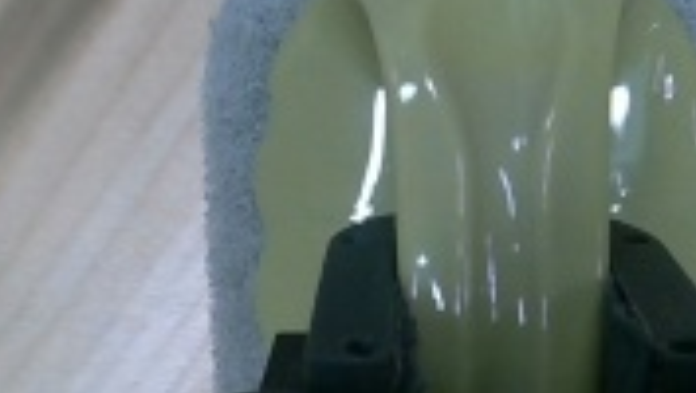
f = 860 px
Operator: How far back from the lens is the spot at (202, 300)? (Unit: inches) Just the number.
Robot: 6.1
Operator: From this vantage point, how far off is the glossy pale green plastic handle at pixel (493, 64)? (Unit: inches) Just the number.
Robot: 3.5
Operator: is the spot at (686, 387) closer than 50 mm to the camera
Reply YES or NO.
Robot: NO.
